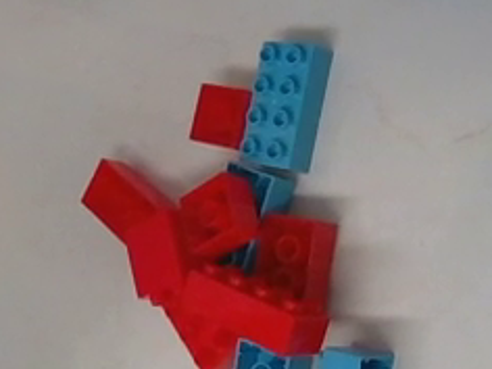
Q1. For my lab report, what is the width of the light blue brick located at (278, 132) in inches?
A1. It measures about 1.4 inches.

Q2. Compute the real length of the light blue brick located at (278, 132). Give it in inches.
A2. Roughly 2.5 inches.

